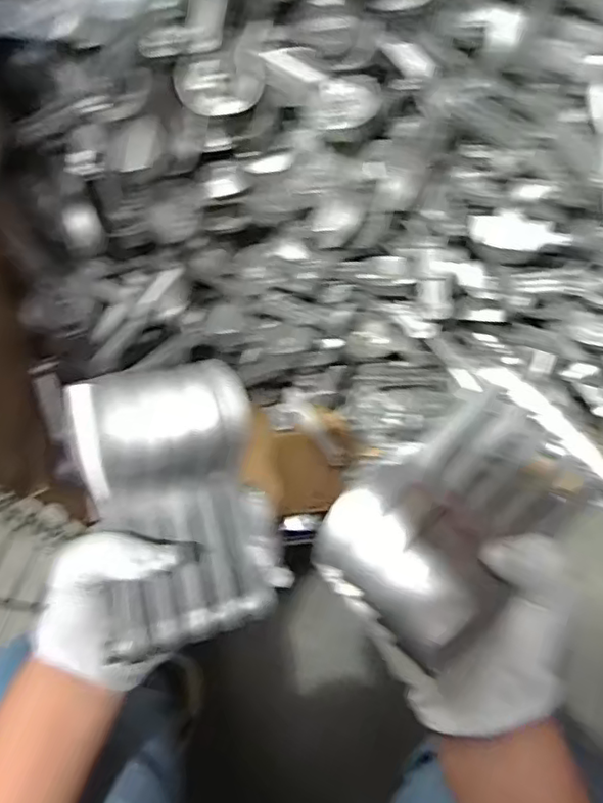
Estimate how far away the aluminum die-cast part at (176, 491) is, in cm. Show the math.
Edge pixels: (144, 371), (201, 641)
Actual span: about 14.7 cm
Span in the image = sqrt((201 - 144)^2 + (641 - 371)^2) = 276 px
Focal length: about 620 px
Distance = focal length * actual span / span in the image = 620 * 14.7 / 276 = 33.0 cm
